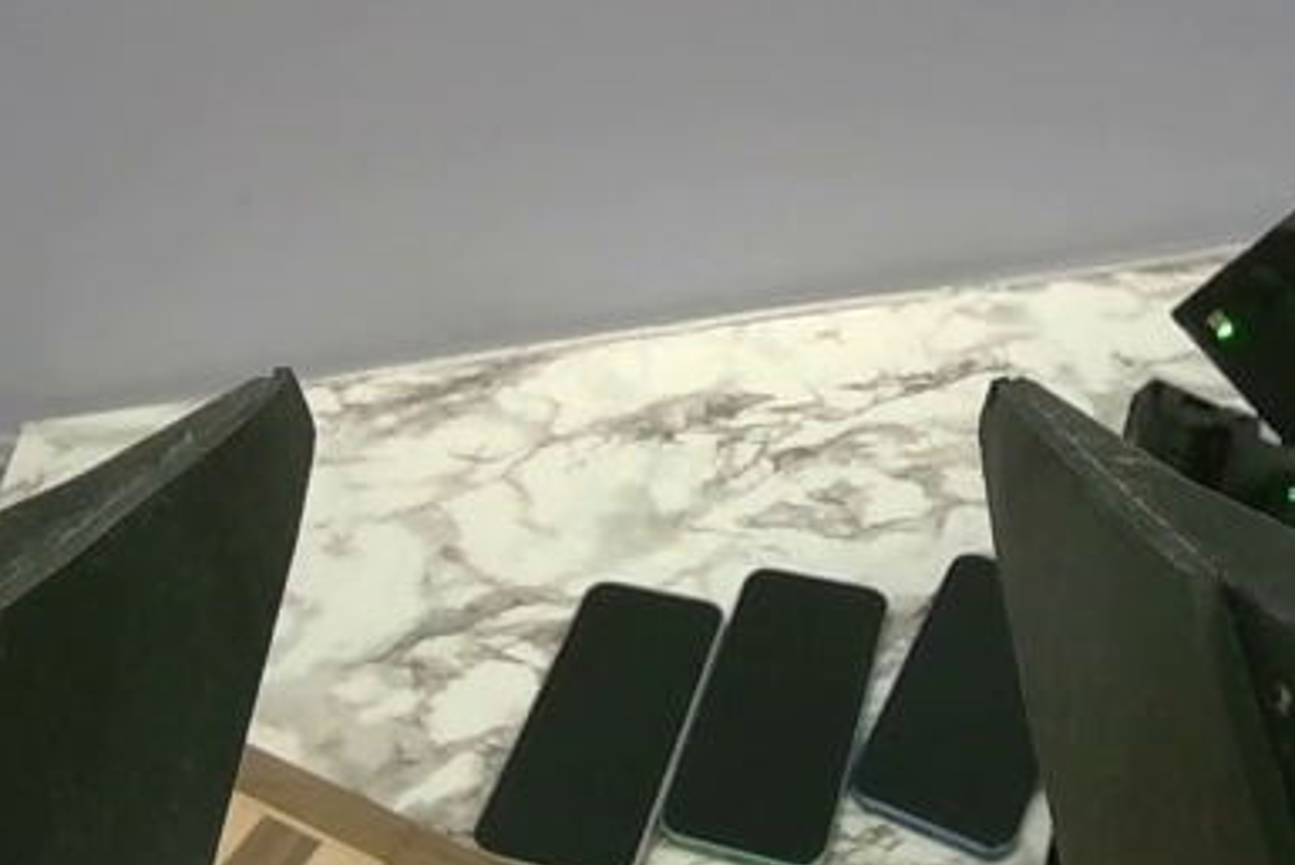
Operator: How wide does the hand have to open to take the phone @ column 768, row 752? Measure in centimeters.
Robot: About 6.7 centimeters.
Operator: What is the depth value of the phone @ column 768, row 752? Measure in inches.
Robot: About 22.1 inches.
